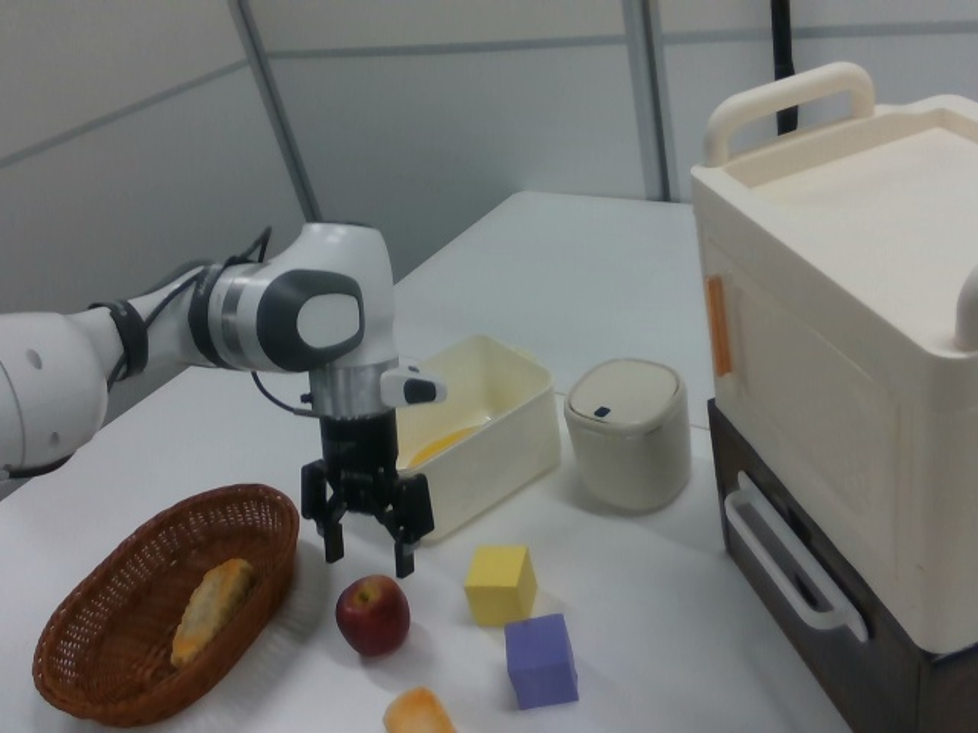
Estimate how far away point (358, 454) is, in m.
0.883
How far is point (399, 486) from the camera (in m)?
0.886
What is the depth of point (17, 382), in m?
0.588
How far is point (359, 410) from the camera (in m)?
0.869
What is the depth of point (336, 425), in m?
0.886
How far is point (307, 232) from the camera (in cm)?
84.2
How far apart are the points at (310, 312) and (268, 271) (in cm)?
5.3
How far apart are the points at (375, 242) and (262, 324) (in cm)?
14.7
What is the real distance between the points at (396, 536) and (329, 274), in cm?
26.5
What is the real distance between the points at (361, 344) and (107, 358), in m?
0.218
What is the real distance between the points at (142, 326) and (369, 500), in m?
0.267
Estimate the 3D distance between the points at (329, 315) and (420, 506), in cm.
21.4
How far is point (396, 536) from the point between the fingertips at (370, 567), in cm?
6.8
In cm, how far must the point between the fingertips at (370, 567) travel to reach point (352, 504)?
7.1
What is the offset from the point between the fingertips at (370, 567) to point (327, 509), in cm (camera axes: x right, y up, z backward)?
-4.2, 6.0, 0.8
